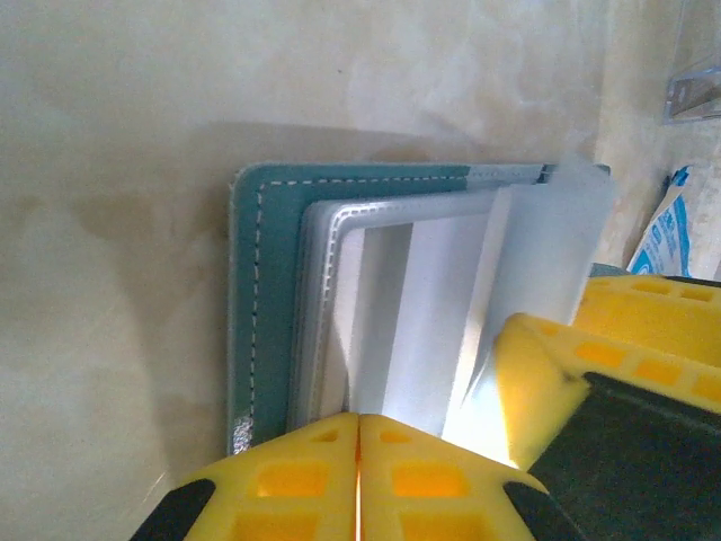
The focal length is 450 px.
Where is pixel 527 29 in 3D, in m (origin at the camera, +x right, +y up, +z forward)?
(0.046, 0.065, 0.117)

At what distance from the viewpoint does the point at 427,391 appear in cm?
11.9

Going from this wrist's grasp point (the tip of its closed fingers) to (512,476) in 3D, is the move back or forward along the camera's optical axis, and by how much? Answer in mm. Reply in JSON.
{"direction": "back", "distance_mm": 29}

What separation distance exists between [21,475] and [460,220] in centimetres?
9.2

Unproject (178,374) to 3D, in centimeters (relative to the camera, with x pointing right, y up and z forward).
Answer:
(-3.0, -1.7, 7.5)

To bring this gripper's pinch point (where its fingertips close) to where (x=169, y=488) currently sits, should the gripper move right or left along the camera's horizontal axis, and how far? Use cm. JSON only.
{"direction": "left", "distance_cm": 3.4}

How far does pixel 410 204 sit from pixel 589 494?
0.076m

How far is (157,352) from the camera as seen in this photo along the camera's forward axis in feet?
0.235

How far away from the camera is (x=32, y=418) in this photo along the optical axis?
0.202 feet

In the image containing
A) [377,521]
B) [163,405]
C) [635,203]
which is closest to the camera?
[377,521]

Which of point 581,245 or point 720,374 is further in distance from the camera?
point 581,245

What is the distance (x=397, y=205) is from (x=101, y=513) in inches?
2.88

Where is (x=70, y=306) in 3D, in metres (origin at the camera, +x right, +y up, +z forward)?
(-0.039, -0.004, 0.061)

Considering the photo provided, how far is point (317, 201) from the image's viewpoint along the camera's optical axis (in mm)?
76

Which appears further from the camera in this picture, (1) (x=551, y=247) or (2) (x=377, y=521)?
(1) (x=551, y=247)

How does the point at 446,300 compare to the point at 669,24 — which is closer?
the point at 446,300

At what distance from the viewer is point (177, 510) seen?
5.7cm

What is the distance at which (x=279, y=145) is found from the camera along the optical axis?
0.076 metres

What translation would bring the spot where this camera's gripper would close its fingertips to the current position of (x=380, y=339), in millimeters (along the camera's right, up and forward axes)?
(5, 20, 1)

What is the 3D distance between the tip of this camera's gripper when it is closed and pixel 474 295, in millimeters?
51

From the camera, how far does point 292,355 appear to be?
0.083 metres

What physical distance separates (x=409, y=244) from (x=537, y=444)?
59 millimetres

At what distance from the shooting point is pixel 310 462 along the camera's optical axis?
0.231 ft

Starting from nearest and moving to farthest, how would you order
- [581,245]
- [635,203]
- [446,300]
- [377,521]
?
[377,521]
[446,300]
[581,245]
[635,203]

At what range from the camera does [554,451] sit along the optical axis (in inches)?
3.99

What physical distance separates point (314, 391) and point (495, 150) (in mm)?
83
